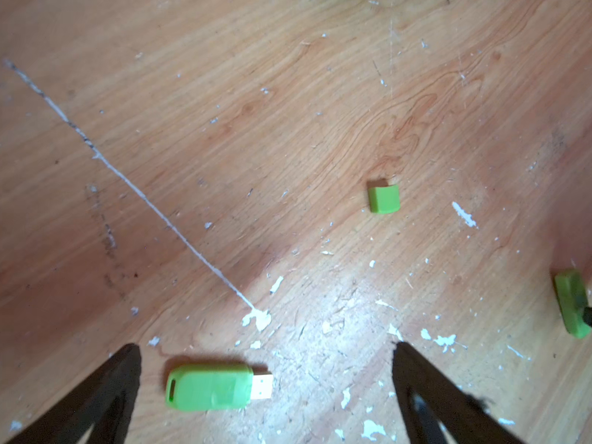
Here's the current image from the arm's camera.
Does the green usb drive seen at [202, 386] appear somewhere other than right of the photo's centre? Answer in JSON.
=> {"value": "yes"}
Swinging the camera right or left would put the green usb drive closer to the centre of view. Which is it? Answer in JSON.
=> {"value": "left"}
